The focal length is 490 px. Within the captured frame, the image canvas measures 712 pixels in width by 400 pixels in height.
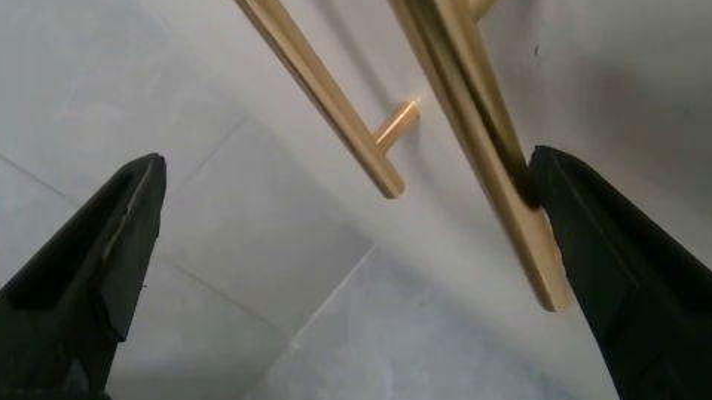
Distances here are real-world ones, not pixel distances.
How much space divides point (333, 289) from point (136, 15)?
1.768 feet

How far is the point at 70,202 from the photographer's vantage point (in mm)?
542

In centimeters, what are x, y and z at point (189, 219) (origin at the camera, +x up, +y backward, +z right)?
(-2.6, -64.1, -22.5)

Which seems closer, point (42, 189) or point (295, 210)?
point (42, 189)

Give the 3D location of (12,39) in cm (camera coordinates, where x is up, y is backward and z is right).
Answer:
(15.7, -43.8, -33.6)

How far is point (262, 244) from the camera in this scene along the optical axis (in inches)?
28.91

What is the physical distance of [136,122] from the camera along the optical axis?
0.543 meters

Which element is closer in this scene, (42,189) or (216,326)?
(42,189)

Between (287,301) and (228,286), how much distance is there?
0.406 ft

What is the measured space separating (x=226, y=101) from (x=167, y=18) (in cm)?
12.8

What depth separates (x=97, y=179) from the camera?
546 mm

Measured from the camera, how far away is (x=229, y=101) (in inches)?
23.49

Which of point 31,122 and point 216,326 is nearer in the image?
point 31,122

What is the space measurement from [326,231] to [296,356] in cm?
22.1

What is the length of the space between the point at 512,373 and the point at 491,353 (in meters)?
0.037

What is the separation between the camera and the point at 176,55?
0.532 metres

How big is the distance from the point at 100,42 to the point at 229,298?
418 mm

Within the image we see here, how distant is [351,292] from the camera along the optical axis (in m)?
0.829

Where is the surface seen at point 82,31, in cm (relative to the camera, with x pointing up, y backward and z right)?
(17.3, -46.9, -28.2)

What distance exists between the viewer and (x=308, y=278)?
80.8 cm

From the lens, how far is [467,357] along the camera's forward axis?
27.58 inches
